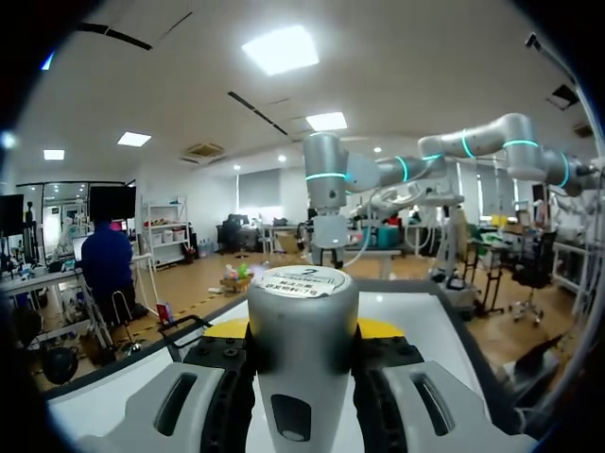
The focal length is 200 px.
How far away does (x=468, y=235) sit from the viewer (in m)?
1.880

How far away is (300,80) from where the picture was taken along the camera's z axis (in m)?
1.840

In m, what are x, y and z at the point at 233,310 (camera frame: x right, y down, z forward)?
(-0.215, 0.221, 0.522)

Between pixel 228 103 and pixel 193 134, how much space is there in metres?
1.220

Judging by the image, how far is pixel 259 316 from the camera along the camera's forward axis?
0.244ft

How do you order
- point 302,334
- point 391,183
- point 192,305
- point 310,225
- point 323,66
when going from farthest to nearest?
1. point 192,305
2. point 323,66
3. point 391,183
4. point 310,225
5. point 302,334

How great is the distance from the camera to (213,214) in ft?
17.424

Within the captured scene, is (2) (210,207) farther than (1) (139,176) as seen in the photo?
Yes

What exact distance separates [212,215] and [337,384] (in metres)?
5.928

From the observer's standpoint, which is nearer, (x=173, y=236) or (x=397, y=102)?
(x=397, y=102)

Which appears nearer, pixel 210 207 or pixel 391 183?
pixel 391 183

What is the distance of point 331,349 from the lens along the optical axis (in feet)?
0.232

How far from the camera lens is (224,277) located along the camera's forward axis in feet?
8.567

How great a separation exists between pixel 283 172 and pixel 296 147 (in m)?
1.346

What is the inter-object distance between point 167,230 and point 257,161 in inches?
113.20

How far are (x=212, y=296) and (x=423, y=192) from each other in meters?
2.711

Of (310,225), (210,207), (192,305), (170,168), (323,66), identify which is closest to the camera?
(310,225)

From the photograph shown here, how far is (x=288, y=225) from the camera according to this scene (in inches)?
211.48

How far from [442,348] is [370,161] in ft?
1.620

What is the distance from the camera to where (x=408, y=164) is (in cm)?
58.7

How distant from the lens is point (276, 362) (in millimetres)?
71

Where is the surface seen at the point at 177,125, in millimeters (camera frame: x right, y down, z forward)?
(-2120, -1762, 2398)

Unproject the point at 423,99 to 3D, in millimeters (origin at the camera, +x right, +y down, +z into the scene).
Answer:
(1616, -1868, 1956)
